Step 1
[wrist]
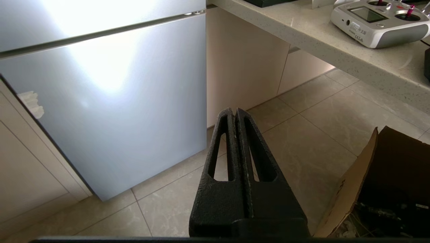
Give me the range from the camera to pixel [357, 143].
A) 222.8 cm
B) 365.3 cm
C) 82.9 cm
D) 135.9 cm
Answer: D)
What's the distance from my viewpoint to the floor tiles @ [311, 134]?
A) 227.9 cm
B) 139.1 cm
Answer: B)
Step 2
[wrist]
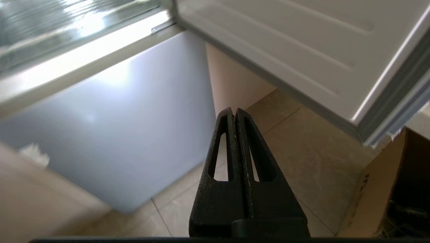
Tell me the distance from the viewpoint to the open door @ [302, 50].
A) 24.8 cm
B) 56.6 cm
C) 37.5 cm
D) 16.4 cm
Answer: C)
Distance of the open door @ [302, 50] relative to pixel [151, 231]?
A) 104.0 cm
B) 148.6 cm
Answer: A)
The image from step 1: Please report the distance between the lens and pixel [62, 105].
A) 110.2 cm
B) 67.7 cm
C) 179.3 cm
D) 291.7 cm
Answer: B)
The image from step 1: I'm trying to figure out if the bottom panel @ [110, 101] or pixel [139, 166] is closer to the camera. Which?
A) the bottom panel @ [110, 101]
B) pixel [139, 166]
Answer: A)
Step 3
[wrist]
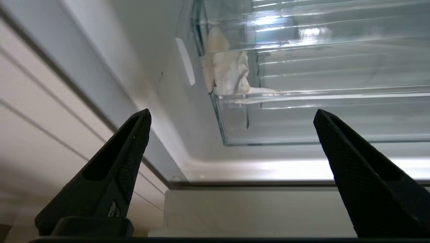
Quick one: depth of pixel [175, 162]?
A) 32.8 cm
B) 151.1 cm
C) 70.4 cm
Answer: A)
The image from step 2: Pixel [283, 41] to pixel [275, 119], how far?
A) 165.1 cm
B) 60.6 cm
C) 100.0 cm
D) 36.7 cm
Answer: C)
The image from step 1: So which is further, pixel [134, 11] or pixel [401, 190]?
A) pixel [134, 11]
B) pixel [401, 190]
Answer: B)
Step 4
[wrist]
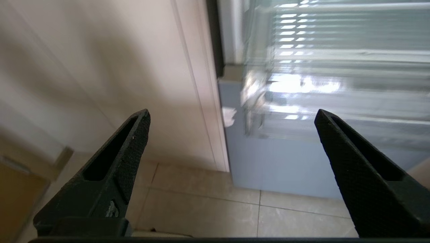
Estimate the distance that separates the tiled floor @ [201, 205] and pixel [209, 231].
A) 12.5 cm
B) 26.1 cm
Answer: A)
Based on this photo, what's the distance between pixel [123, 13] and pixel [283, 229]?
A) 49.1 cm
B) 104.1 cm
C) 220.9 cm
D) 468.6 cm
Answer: B)
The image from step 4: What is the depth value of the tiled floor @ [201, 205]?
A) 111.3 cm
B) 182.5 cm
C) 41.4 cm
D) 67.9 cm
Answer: A)
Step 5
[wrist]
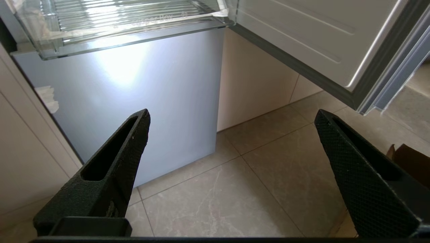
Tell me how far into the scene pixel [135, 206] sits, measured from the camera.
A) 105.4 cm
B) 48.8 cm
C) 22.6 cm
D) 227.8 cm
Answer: A)
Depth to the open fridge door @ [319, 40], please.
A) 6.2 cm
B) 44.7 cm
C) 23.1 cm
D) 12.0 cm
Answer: B)
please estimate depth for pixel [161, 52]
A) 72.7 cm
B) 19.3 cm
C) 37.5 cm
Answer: A)
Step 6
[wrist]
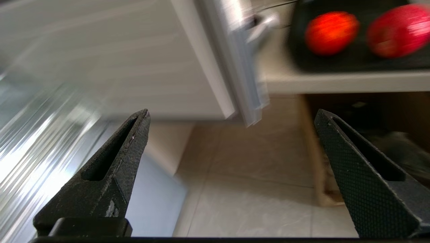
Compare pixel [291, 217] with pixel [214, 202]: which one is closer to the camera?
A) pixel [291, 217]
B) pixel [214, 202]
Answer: A)
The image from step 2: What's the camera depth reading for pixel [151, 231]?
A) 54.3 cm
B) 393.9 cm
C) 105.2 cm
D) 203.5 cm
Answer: C)
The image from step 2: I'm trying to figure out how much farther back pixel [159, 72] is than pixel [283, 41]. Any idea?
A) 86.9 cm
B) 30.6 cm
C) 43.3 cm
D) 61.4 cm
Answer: B)
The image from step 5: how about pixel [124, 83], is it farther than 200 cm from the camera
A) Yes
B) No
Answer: B)
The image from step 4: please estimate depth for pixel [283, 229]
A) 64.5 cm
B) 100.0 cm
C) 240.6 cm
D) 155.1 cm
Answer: B)
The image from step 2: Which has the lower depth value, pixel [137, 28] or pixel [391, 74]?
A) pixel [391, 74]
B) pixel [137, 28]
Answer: A)
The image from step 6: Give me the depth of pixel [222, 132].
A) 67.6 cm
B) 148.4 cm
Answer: B)
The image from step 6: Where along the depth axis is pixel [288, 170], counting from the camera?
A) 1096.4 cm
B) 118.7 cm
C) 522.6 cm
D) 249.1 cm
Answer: B)
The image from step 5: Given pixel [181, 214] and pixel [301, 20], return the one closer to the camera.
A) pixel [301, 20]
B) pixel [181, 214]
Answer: A)
